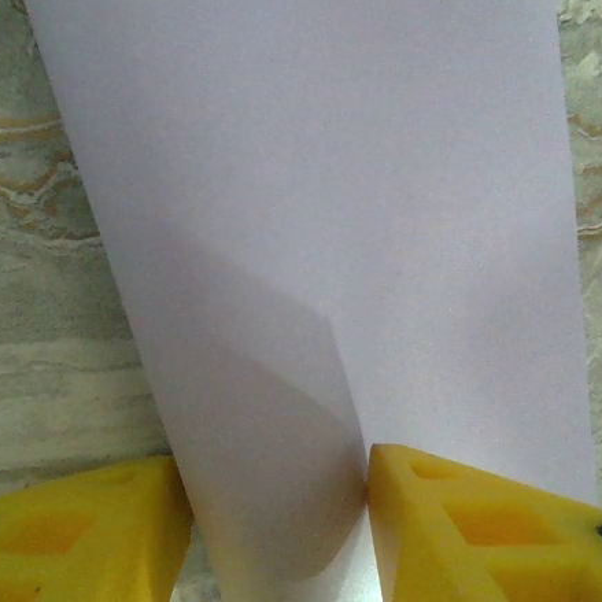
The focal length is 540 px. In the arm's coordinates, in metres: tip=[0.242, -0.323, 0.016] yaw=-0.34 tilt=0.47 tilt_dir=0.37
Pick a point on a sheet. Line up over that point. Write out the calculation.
Sheet: pixel (295, 220)
Where the gripper would land: (268, 476)
Error right in the picture ≈ 0.004 m
Error up in the picture ≈ 0.045 m
Picture right, in the arm's axes = (cos(yaw), sin(yaw)) = (cos(-0.34), sin(-0.34)) = (0.943, -0.333)
Picture up, in the arm's axes = (-sin(yaw), cos(yaw)) = (0.333, 0.943)
Move = error right × picture right + error up × picture up = 0.004 × (0.943, -0.333) + 0.045 × (0.333, 0.943) = (0.019, 0.041) m
New position = tip + move = (0.242, -0.323) + (0.019, 0.041) = (0.261, -0.282) m
Distance to move = √(0.019² + 0.041²) = 0.045 m
Lined up to begin with (within 0.02 m)? 0.045 ≥ 0.02, so no
